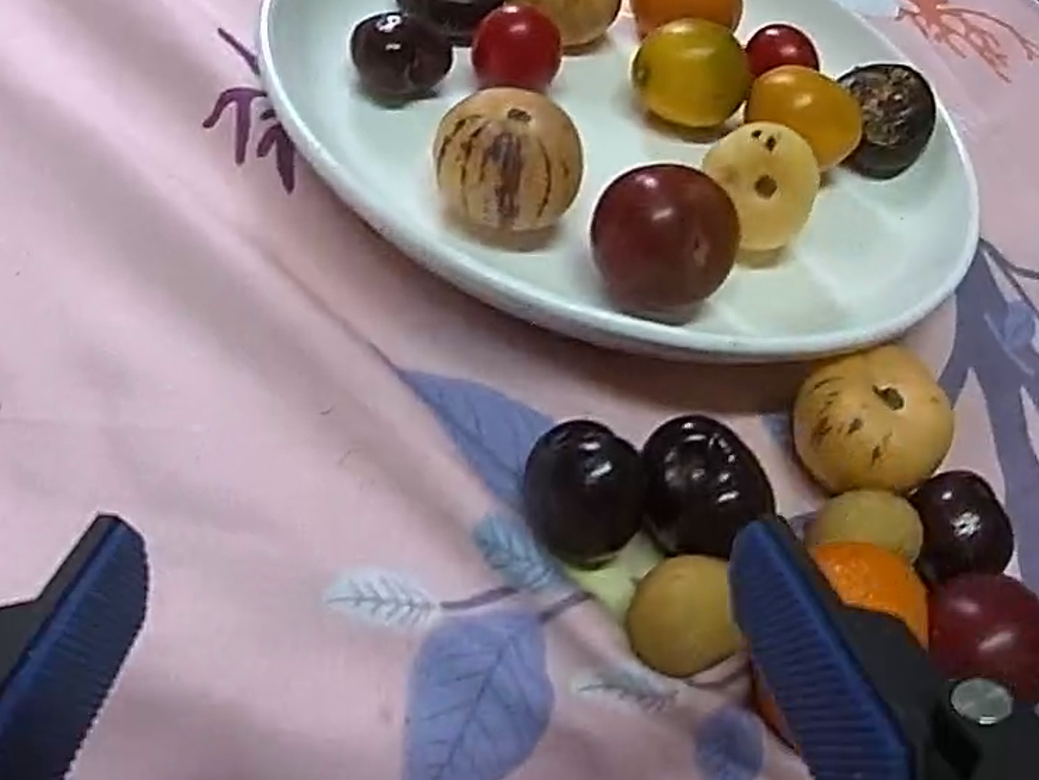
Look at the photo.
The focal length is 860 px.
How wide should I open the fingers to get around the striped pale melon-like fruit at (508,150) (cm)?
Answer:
Looks like 4.0 centimeters.
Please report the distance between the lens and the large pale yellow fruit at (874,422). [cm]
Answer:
Maybe 19.1 centimeters.
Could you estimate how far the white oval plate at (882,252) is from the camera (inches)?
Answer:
Maybe 10.3 inches.
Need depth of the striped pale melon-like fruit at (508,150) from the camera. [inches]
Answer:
8.7 inches from the camera.
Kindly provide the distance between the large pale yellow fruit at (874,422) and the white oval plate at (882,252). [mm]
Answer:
roughly 94 millimeters
